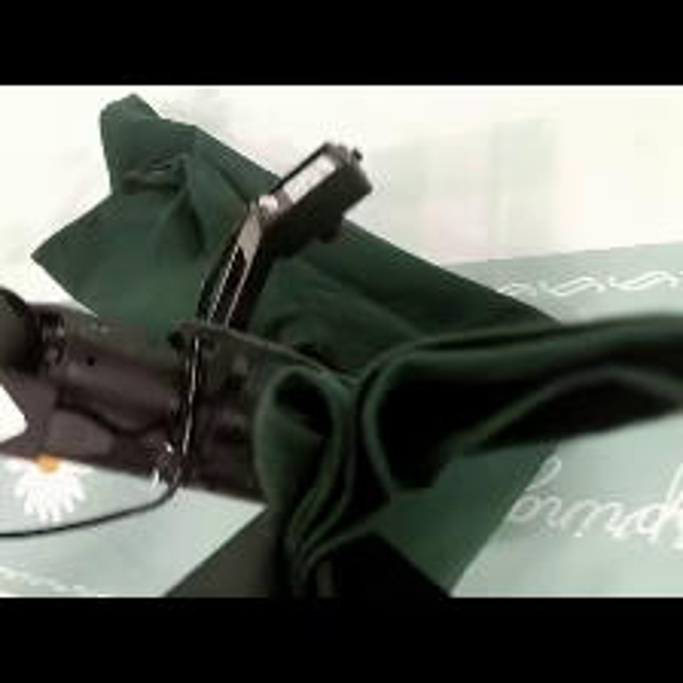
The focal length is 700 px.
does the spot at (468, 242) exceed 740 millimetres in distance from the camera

No.

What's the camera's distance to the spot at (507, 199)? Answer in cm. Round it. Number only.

39

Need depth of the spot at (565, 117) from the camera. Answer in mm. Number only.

378

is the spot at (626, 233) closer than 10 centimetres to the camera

No.

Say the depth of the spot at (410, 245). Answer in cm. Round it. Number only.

43

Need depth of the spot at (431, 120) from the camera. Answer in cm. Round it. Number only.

42

